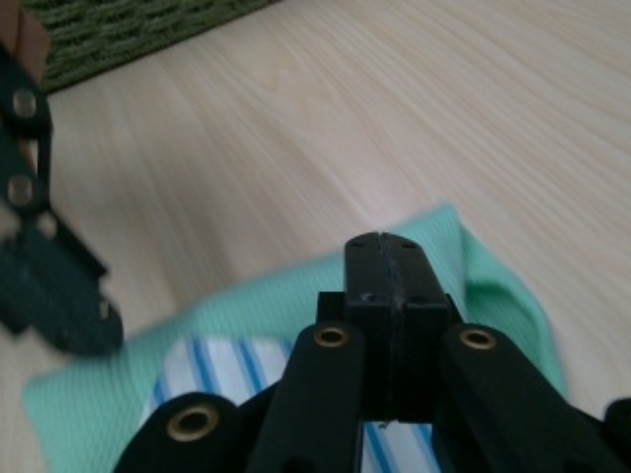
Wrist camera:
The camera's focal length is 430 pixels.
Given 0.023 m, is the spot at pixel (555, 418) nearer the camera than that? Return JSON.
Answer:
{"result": false}
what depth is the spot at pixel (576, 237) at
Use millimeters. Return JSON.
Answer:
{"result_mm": 182}
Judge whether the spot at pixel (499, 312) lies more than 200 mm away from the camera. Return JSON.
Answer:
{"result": false}
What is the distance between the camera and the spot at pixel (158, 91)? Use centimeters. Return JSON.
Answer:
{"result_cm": 27.7}
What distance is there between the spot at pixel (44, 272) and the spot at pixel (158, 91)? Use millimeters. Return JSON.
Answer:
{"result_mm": 195}
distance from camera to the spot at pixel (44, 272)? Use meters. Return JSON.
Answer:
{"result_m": 0.113}
